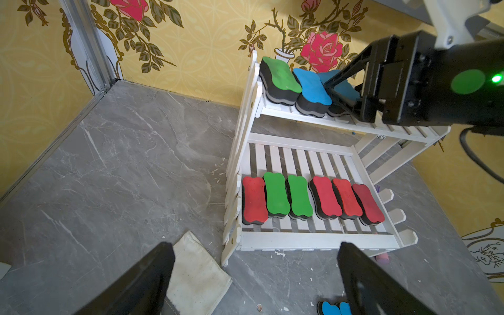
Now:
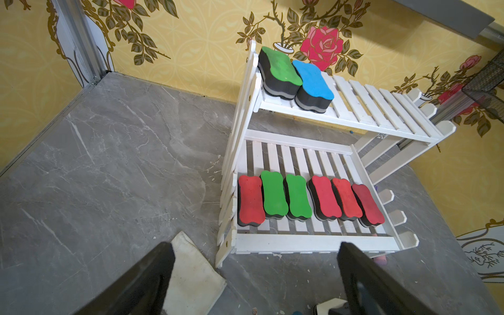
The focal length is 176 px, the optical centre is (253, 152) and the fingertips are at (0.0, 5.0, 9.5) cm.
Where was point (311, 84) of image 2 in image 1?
[310, 91]
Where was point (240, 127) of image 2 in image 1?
[243, 131]
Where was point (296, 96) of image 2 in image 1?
[296, 102]
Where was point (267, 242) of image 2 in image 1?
[270, 239]
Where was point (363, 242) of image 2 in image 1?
[363, 240]
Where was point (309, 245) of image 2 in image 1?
[311, 242]
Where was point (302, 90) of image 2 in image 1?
[301, 97]
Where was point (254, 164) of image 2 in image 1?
[257, 166]
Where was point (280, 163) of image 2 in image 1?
[282, 164]
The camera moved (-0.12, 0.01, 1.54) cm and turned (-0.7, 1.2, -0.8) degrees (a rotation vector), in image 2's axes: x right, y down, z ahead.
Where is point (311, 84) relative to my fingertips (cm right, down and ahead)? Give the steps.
Match in image 1: (310, 91)
Lens distortion: small
With the camera's turn undone = (310, 91) rotated by (0.7, -1.2, 0.8) degrees = (307, 90)
Shift in y = 90 - 84 = 6 px, too small to triangulate
Estimated depth: about 19.4 cm
Right of the camera: about 6.5 cm
Down from the camera: about -7.1 cm
From the fingertips = (right, down, depth) - fingertips = (6.5, -7.1, 19.4) - (0.0, 5.0, 9.5) = (6.5, -12.1, 9.9) cm
Between the fingers? no
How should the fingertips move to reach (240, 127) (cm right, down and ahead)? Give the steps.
Match in image 1: (243, 131)
Lens distortion: small
With the camera's turn undone = (243, 131) rotated by (0.7, -1.2, 0.8) degrees = (240, 129)
Shift in y = 129 - 127 = 2 px, too small to triangulate
Estimated depth: about 23.2 cm
Right of the camera: about -1.7 cm
Down from the camera: about -3.1 cm
From the fingertips = (right, down, depth) - fingertips = (-1.7, -3.1, 23.2) - (0.0, 5.0, 9.5) = (-1.7, -8.1, 13.7) cm
Between the fingers? no
